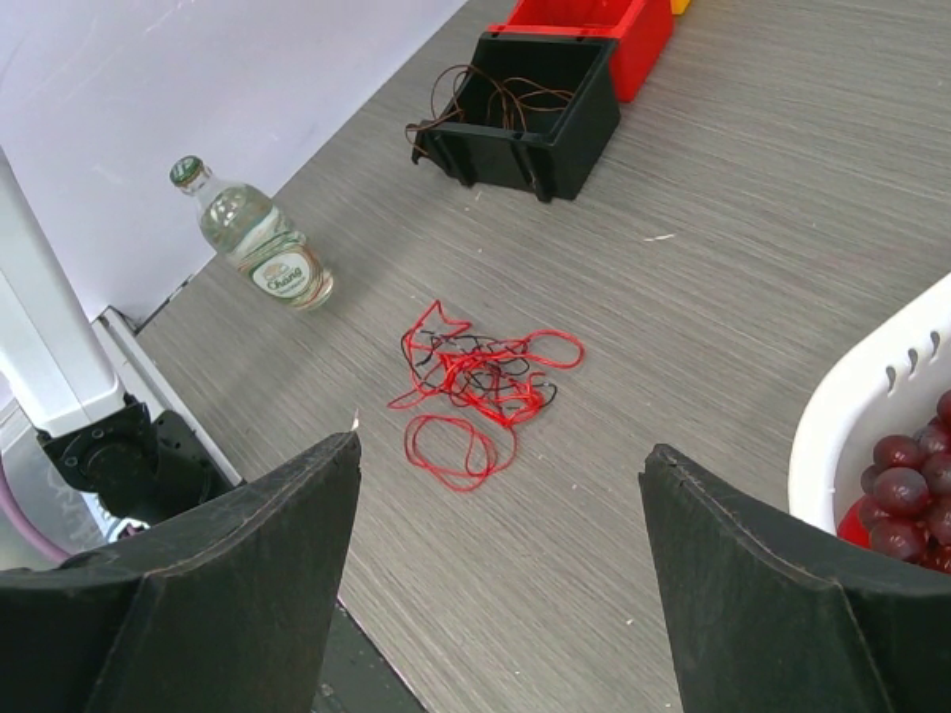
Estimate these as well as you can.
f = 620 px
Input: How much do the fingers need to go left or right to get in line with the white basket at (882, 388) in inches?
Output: Right by 6 inches
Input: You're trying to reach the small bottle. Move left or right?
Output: Left
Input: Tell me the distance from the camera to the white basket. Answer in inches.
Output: 10 inches
